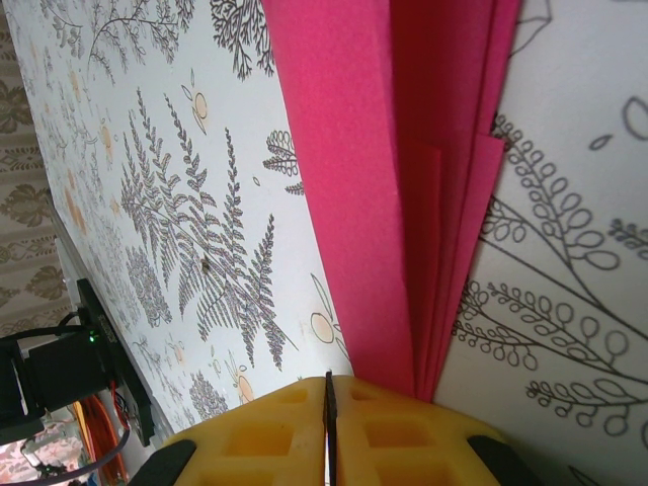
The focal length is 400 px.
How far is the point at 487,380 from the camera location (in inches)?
2.51

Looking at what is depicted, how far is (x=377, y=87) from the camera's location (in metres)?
0.061

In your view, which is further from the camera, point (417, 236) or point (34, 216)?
point (34, 216)

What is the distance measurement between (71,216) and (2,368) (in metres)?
0.152

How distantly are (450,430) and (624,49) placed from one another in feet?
0.188

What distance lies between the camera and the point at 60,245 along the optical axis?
0.565m

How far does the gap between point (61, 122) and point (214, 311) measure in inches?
10.18

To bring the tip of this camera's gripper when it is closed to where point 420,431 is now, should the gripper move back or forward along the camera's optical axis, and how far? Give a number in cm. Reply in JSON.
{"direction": "back", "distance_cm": 2.5}

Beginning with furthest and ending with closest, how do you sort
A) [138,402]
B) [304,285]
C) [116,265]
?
1. [138,402]
2. [116,265]
3. [304,285]

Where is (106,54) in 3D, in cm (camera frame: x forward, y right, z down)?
(17.4, -9.8, -8.4)

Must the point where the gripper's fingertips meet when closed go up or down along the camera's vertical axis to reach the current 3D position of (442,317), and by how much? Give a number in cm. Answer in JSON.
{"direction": "up", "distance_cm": 2.3}

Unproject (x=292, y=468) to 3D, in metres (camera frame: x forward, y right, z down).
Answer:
(0.056, -0.005, 0.032)

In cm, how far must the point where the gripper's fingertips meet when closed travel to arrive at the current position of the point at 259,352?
4.3

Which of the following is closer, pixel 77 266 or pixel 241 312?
pixel 241 312

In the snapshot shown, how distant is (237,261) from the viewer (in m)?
0.124

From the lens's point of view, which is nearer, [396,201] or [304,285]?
[396,201]

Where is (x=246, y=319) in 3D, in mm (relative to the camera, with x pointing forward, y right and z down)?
(131, -27, 25)

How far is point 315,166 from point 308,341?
0.161ft

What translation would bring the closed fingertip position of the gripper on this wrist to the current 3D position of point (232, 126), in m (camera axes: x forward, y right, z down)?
(0.012, -0.026, -0.067)

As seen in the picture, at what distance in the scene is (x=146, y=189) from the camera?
180mm

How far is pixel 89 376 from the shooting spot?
1.204ft

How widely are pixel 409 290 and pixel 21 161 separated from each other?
647mm

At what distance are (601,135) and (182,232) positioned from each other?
14.3 centimetres

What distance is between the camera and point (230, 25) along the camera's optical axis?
9.4cm

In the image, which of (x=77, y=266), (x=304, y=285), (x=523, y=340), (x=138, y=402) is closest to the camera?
(x=523, y=340)

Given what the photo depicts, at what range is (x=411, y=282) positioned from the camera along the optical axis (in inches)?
2.66

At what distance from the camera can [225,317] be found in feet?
0.476
